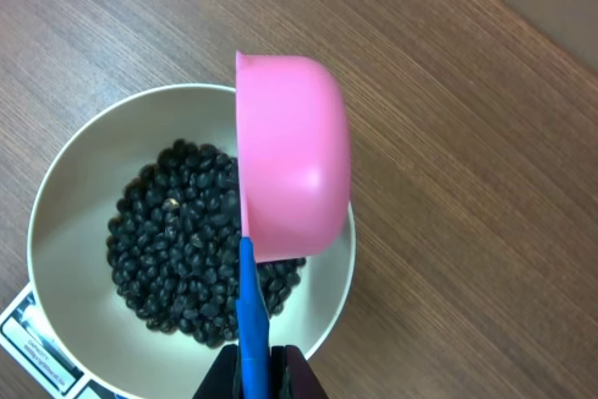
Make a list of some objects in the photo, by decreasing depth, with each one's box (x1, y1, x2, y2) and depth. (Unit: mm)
- black bean: [199, 143, 218, 158], 260 mm
- black bean: [201, 302, 220, 318], 248 mm

